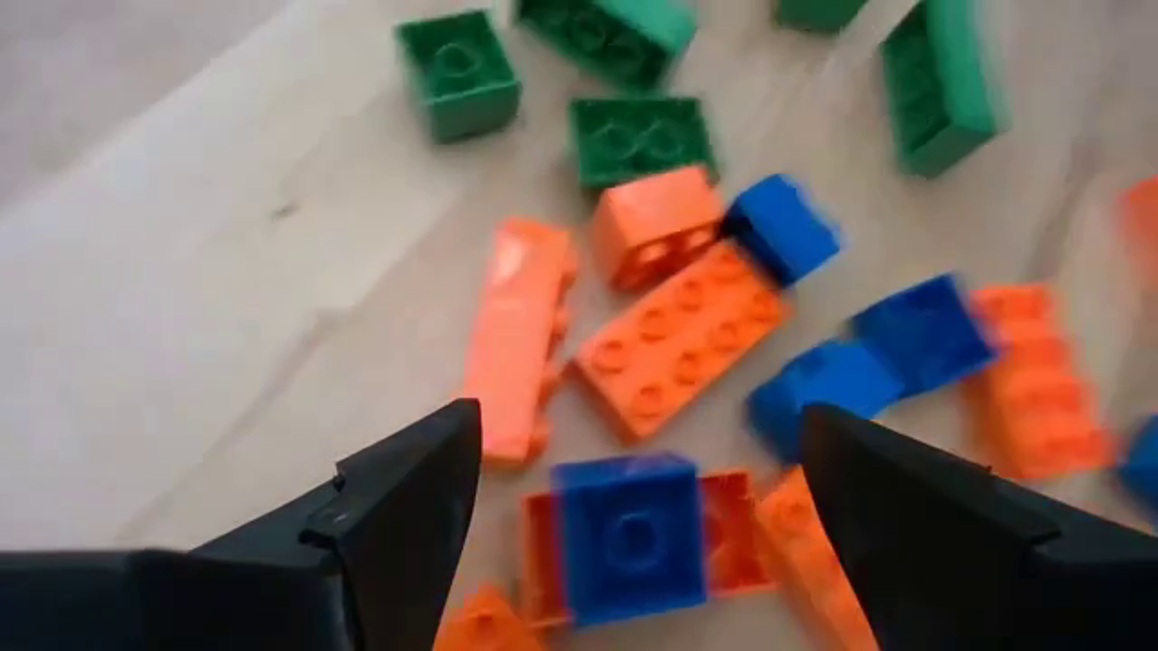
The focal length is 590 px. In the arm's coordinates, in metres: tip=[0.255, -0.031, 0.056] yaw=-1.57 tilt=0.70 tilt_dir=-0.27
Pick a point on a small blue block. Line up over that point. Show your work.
Small blue block: at (628, 496)
Spot straight below the gripper: (586, 458)
Offset right in the image ≈ 0.007 m
Offset up in the image ≈ -0.010 m
Image right, in the arm's axes = (cos(yaw), sin(yaw)) = (cos(-1.57), sin(-1.57)) = (0.001, -1.000)
Image up, in the arm's axes = (-sin(yaw), cos(yaw)) = (1.000, 0.001)
Move = offset right × image right + offset up × image up = 0.007 × (0.001, -1.000) + (-0.010) × (1.000, 0.001) = (-0.010, -0.007) m
Target = tip + move = (0.255, -0.031) + (-0.010, -0.007) = (0.245, -0.038) m
Length of the move = √((-0.010)² + (-0.007)²) = 0.012 m
Lined up to begin with (within 0.02 m)? 0.012 < 0.02, so yes
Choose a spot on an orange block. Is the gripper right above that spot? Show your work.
Orange block: at (681, 335)
Spot straight below the gripper: (586, 458)
Offset right in the image ≈ 0.030 m
Offset up in the image ≈ 0.037 m
Image right, in the arm's axes = (cos(yaw), sin(yaw)) = (cos(-1.57), sin(-1.57)) = (0.001, -1.000)
Image up, in the arm's axes = (-sin(yaw), cos(yaw)) = (1.000, 0.001)
Move = offset right × image right + offset up × image up = 0.030 × (0.001, -1.000) + 0.037 × (1.000, 0.001) = (0.037, -0.030) m
Target = tip + move = (0.255, -0.031) + (0.037, -0.030) = (0.292, -0.061) m
Length of the move = √(0.037² + (-0.030)²) = 0.048 m
Lined up (within 0.02 m)? 0.048 ≥ 0.02, so no
